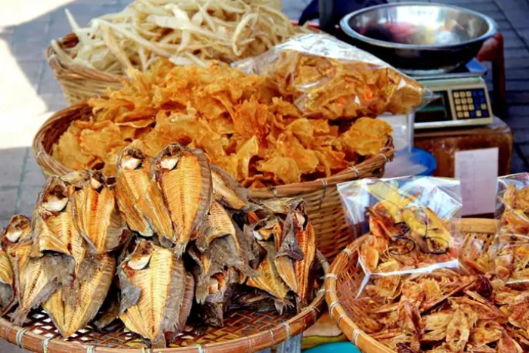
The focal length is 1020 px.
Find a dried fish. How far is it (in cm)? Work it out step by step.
Location: (184, 192)
Edge pixels: (183, 147), (184, 250)
Apparent span = √((184 − 183)² + (250 − 147)²) = 103 px
Actual span ≈ 14.4 cm
Distance = focal length × actual span / apparent span = 1020 × 14.4 / 103 = 142.6 cm
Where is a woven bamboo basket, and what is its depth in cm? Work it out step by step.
Location: (310, 191)
Edge pixels: (35, 137), (380, 176)
Apparent span = √((380 − 35)² + (176 − 137)²) = 347 px
Actual span ≈ 60.9 cm
Distance = focal length × actual span / apparent span = 1020 × 60.9 / 347 = 179.0 cm
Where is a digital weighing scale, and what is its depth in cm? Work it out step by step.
Location: (456, 98)
Edge pixels: (415, 118), (486, 84)
Apparent span = √((486 − 415)² + (118 − 84)²) = 79 px
Actual span ≈ 17.5 cm
Distance = focal length × actual span / apparent span = 1020 × 17.5 / 79 = 225.9 cm
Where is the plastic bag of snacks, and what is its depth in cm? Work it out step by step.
Location: (336, 79)
Edge pixels: (233, 63), (428, 100)
Apparent span = √((428 − 233)² + (100 − 63)²) = 198 px
Actual span ≈ 37.2 cm
Distance = focal length × actual span / apparent span = 1020 × 37.2 / 198 = 191.6 cm
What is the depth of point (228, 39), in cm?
218.3
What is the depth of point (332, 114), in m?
1.875
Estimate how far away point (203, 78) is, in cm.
185.5
